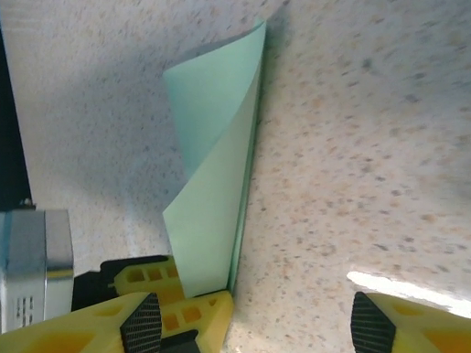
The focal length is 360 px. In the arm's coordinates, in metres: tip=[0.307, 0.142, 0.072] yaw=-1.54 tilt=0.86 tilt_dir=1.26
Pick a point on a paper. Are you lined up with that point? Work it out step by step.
Paper: pixel (214, 87)
Where the gripper would land if it went straight down: (383, 242)
Gap right in the picture ≈ -0.102 m
Gap up in the picture ≈ 0.062 m
Picture right, in the arm's axes = (cos(yaw), sin(yaw)) = (cos(-1.54), sin(-1.54)) = (0.031, -1.000)
Picture up, in the arm's axes = (-sin(yaw), cos(yaw)) = (1.000, 0.031)
Move = gap right · picture right + gap up · picture up = -0.102 · (0.031, -1.000) + 0.062 · (1.000, 0.031) = (0.059, 0.104) m
New position = tip + move = (0.307, 0.142) + (0.059, 0.104) = (0.366, 0.246) m
Length of the move = √(0.059² + 0.104²) = 0.120 m
Lined up (within 0.02 m)? 0.120 ≥ 0.02, so no
